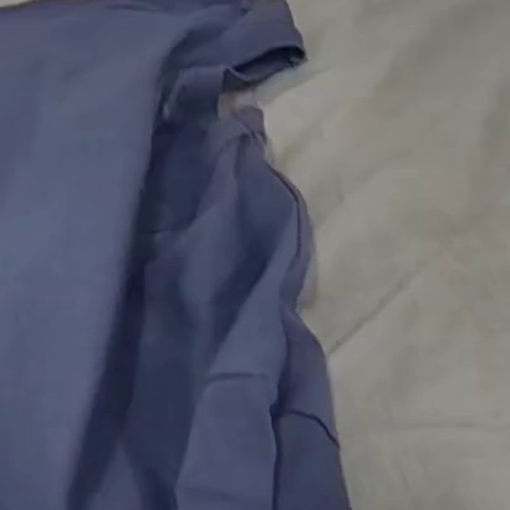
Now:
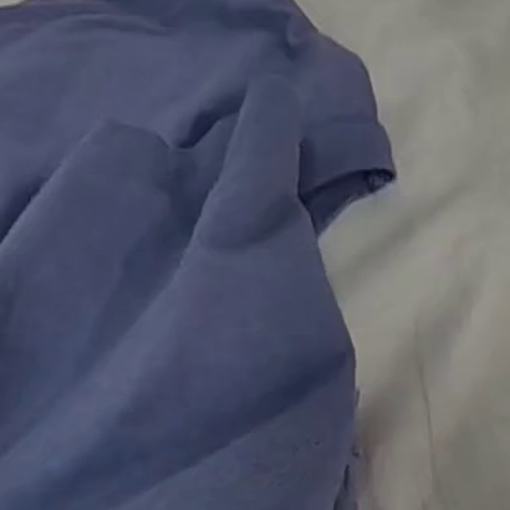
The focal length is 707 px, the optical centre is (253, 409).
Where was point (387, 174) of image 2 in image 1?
[299, 53]
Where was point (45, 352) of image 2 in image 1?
[94, 116]
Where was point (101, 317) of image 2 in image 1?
[128, 99]
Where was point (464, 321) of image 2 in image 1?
[345, 107]
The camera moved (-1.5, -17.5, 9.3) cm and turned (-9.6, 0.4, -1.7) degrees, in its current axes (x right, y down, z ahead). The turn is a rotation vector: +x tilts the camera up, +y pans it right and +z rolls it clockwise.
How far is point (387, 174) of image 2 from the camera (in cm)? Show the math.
Same point in image 1: (299, 53)
Lens distortion: too large to triangulate
Estimated depth ≈ 23.2 cm
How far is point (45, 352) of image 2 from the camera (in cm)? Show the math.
Same point in image 1: (94, 116)
Lens distortion: too large to triangulate
Estimated depth ≈ 18.9 cm
